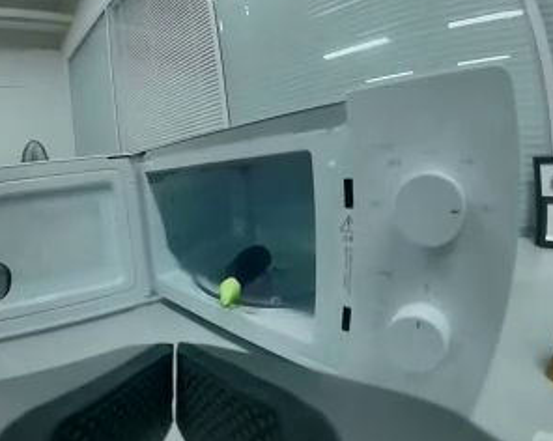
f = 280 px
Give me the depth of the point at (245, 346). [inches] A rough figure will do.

About 13 inches

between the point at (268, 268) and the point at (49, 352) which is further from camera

The point at (268, 268)

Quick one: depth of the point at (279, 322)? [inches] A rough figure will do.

About 12 inches

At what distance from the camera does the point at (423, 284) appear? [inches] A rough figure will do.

About 7 inches

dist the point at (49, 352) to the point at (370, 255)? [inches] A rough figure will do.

About 15 inches

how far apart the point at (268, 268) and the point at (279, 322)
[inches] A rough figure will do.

About 5 inches

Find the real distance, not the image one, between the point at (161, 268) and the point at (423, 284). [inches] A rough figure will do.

About 15 inches

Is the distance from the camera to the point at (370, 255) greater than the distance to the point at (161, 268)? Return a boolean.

False

